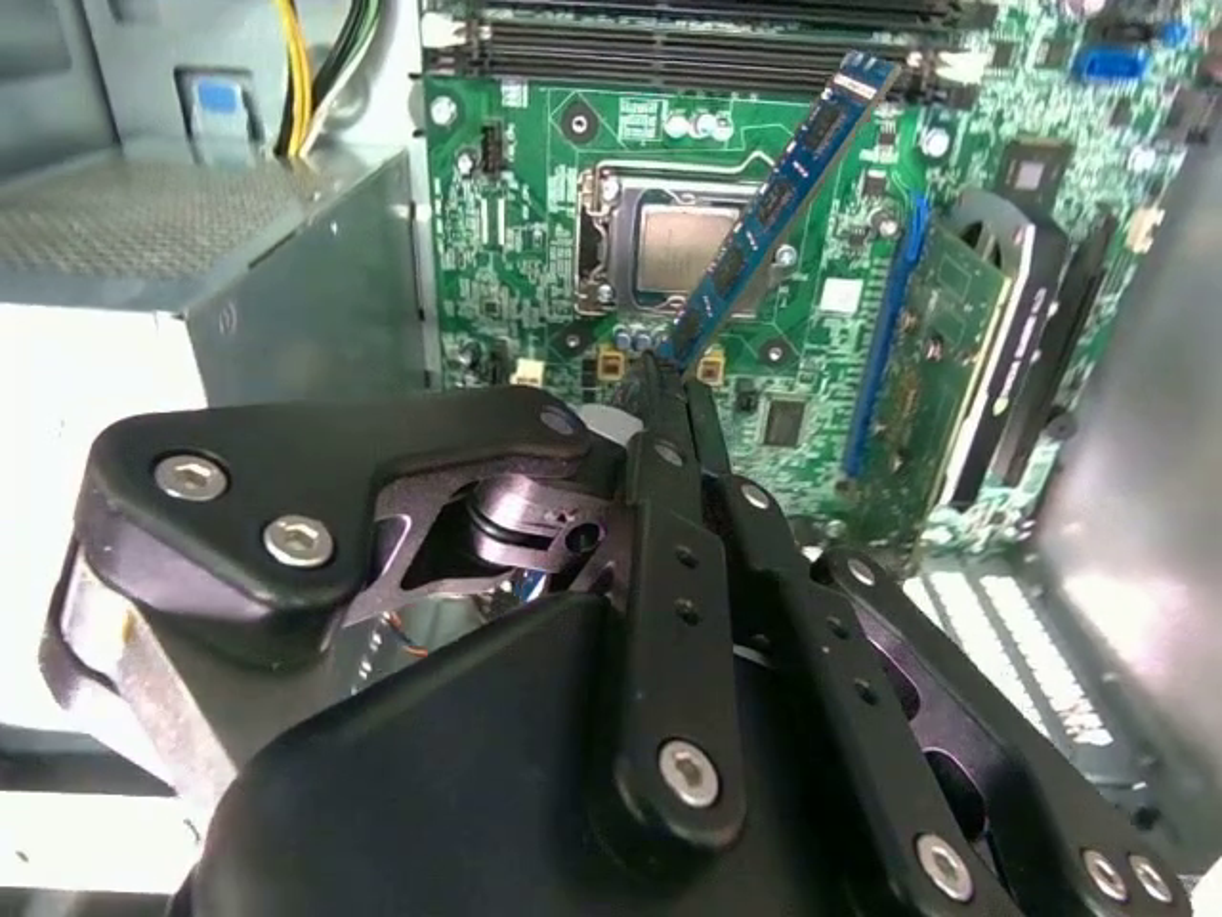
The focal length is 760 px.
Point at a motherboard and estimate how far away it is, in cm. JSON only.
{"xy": [898, 371], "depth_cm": 25.5}
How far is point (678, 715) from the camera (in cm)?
7.0
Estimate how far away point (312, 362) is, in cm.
18.4
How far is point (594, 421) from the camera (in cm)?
13.9
